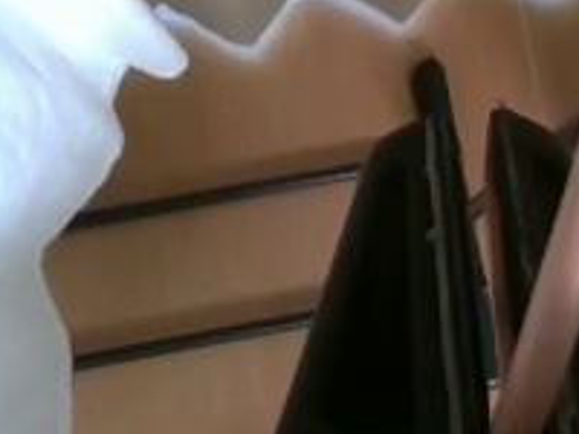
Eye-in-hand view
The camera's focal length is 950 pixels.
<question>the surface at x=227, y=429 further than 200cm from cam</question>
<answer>No</answer>
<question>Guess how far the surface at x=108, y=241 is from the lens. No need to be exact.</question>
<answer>Around 117cm</answer>
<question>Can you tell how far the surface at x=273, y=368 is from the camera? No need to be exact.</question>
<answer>Around 115cm</answer>
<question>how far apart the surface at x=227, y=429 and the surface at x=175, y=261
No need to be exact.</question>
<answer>Around 21cm</answer>
